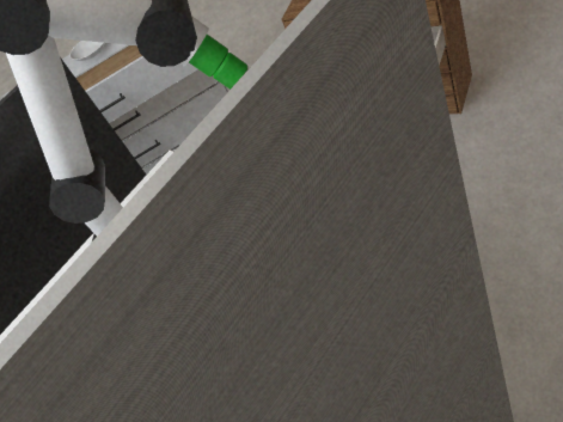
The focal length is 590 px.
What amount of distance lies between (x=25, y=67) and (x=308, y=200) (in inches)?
23.10

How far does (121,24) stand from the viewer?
3.136 feet

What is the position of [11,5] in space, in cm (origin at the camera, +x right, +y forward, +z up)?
(-39.6, 83.3, 30.3)

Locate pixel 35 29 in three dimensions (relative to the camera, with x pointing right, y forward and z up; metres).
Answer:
(-0.374, 0.866, 0.277)

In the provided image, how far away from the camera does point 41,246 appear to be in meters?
1.541

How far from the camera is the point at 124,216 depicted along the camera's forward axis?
44.5 centimetres

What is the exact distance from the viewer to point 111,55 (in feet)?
6.310

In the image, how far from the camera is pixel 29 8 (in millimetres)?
843

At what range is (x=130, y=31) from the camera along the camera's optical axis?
3.192 feet

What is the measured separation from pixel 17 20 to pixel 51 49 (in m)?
0.088

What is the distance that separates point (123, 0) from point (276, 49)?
551mm

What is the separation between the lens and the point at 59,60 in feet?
3.154

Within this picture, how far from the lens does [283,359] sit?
0.651 meters

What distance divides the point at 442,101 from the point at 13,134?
1.069 m

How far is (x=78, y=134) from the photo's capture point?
105.1 centimetres

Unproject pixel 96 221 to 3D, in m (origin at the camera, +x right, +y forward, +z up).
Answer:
(-0.376, 1.174, -0.022)

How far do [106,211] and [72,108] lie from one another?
24.0cm
